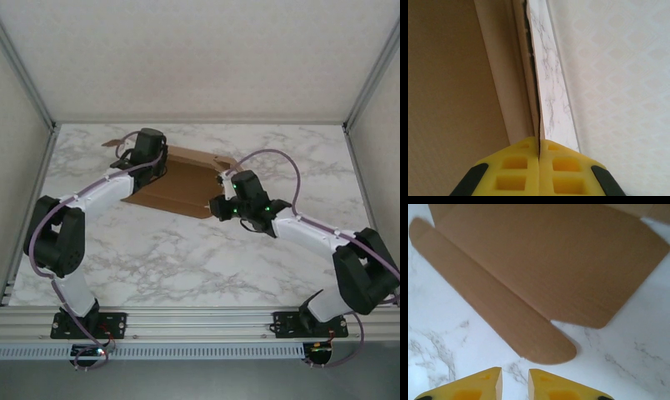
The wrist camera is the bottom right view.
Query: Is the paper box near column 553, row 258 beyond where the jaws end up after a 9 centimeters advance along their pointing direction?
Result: Yes
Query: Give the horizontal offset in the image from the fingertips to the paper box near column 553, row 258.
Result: Right: 4.6 centimeters
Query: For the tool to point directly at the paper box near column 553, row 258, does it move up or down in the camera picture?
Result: Up
